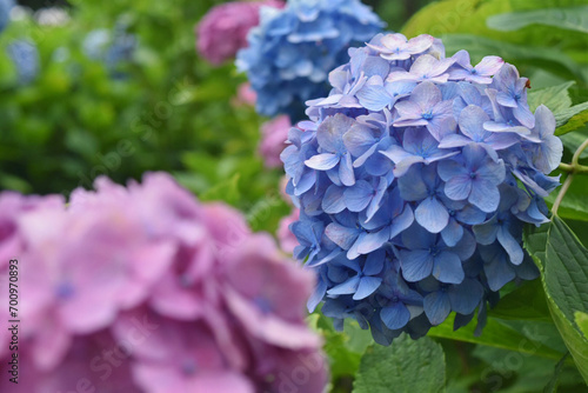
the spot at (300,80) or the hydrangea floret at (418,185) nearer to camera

The hydrangea floret at (418,185)

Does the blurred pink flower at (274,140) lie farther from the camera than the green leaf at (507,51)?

Yes

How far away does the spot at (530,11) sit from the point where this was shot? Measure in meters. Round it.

0.79m

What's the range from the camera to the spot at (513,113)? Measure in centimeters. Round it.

56cm

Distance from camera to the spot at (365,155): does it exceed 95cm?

No

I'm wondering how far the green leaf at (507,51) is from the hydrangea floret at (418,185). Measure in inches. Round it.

11in

